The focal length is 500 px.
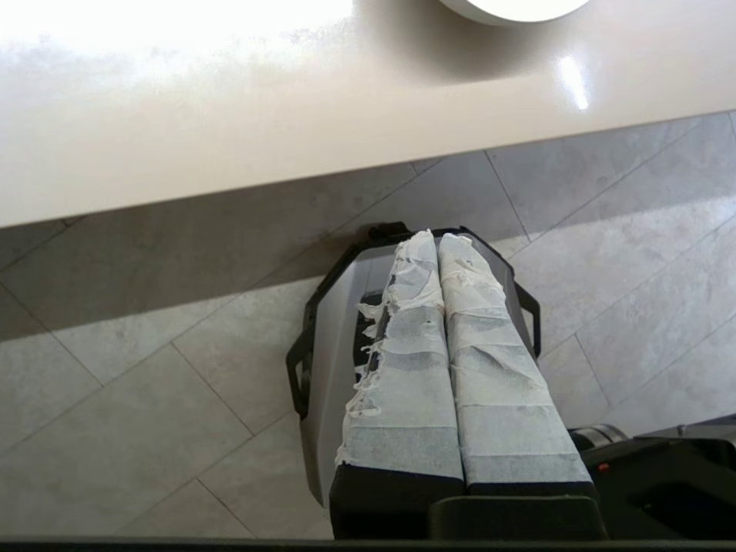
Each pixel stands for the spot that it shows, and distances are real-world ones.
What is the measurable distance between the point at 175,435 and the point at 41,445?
0.981 feet

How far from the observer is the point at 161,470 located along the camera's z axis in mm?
1298

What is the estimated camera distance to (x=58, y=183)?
255 mm

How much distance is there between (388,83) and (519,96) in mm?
82

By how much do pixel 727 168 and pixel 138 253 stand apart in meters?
1.647

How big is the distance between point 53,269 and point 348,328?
66.3 centimetres

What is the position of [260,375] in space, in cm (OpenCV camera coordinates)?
(-27.5, 25.3, 128.8)

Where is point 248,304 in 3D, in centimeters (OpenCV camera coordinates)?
(-29.2, 7.0, 123.3)

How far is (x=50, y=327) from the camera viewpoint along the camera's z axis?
3.777 ft

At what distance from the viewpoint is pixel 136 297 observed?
1.173 metres

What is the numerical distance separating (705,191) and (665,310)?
38.3 cm

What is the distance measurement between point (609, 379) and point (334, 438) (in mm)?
985

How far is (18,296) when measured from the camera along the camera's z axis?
111.9cm

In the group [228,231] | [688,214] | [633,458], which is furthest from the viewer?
[688,214]

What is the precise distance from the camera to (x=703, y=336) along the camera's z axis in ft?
5.267

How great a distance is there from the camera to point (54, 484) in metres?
1.249

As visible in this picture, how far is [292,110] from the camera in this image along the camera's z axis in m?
0.272

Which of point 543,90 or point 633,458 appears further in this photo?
point 633,458

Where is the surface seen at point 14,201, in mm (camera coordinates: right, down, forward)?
(-172, -36, 252)

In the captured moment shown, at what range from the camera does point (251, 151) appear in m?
0.272

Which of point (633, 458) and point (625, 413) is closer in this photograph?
point (633, 458)

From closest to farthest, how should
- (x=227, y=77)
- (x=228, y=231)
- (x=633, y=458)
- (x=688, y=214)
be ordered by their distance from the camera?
(x=227, y=77)
(x=633, y=458)
(x=228, y=231)
(x=688, y=214)

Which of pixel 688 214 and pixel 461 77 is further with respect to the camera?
pixel 688 214
